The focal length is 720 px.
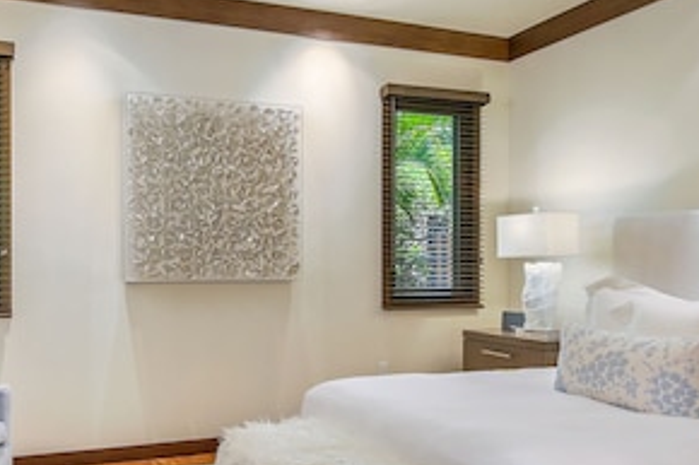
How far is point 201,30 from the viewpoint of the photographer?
4.54m

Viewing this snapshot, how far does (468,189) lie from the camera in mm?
5405

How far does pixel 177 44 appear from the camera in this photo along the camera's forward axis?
176 inches

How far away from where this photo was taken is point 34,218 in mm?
4036

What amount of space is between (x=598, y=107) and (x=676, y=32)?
658mm

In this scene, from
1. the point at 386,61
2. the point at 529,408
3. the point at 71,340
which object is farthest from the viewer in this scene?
the point at 386,61

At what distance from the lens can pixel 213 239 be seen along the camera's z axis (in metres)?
4.42

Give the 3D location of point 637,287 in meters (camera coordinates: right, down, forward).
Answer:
(1.41, 0.28, 3.70)

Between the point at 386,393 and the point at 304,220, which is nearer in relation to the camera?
the point at 386,393

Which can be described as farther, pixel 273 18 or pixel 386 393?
pixel 273 18

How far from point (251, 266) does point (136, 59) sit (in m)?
1.44

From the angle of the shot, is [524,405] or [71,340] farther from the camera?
[71,340]

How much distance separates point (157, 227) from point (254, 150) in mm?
791

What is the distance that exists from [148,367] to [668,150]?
329cm

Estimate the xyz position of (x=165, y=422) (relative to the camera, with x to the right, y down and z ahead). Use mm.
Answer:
(-1145, 1176, 4349)

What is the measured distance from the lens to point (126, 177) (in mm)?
4246

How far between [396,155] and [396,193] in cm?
27

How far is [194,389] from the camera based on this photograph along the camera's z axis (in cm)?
443

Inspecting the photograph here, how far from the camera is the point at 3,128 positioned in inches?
156

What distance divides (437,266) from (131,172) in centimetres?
227

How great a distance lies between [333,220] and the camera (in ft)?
16.1

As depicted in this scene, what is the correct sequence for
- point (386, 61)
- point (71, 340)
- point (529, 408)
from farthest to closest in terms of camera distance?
point (386, 61), point (71, 340), point (529, 408)

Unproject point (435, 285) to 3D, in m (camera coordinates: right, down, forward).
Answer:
(0.60, 0.39, 5.25)
